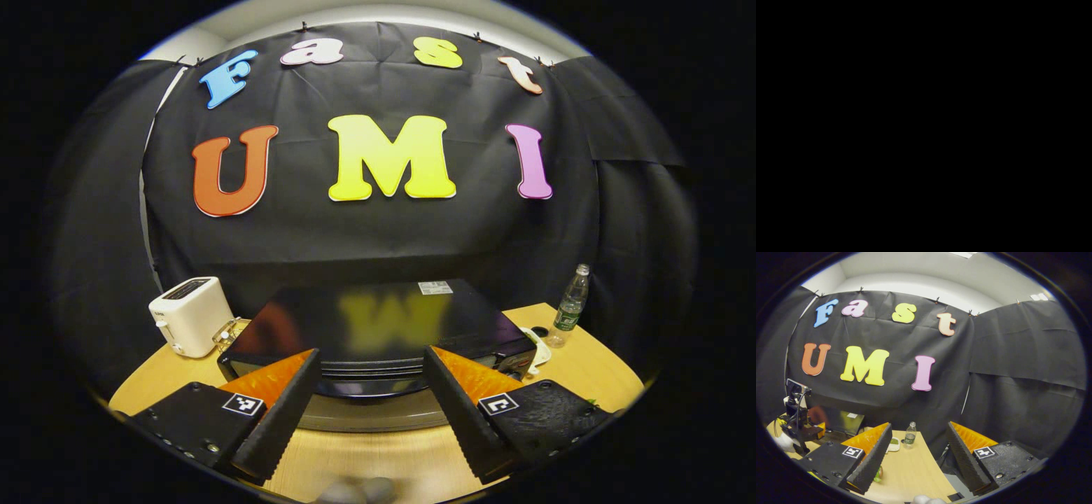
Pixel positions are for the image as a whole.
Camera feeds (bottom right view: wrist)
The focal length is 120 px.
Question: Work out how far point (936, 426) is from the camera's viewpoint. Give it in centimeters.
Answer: Roughly 92.1 cm from the viewpoint.

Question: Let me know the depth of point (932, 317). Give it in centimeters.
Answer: Somewhere near 92.0 cm.

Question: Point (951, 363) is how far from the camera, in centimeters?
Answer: The depth is 96.2 cm.

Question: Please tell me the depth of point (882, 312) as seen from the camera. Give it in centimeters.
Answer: Maybe 79.3 cm.

